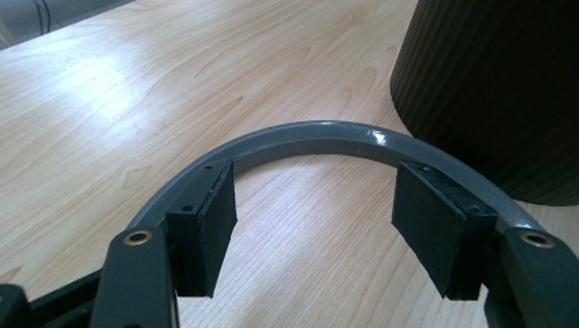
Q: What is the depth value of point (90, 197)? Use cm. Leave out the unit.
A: 18.3
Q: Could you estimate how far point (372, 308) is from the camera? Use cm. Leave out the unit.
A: 16.0
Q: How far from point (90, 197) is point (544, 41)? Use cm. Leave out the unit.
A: 26.2
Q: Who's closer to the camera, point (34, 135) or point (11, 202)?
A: point (11, 202)
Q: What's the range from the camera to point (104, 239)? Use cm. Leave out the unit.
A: 16.9
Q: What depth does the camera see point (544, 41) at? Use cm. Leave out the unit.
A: 14.2
